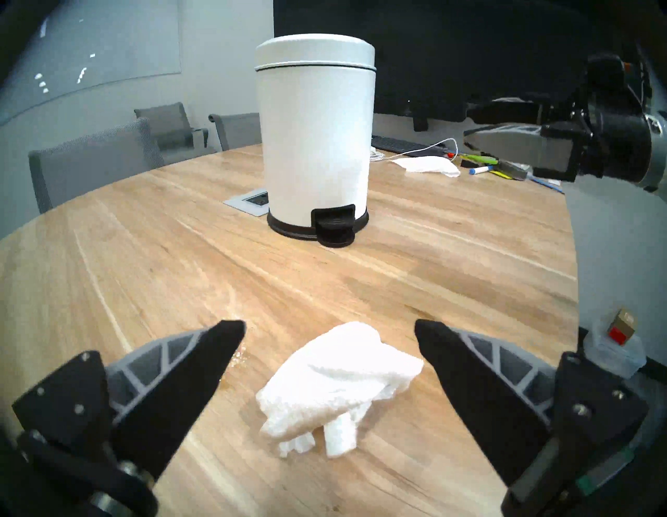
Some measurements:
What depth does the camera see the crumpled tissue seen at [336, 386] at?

I'd estimate 15.4 centimeters.

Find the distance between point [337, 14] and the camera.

Close to 95.2 centimeters.

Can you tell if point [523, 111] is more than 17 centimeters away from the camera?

yes

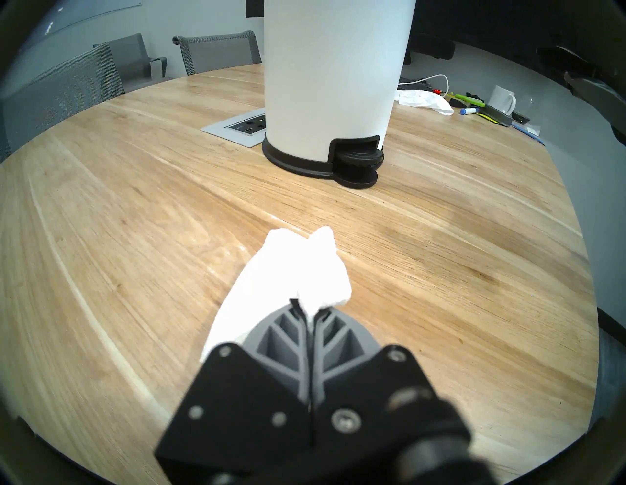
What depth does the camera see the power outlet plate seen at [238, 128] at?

I'd estimate 39.2 centimeters.

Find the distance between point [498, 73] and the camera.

Close to 71.6 centimeters.

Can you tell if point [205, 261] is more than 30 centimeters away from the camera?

no

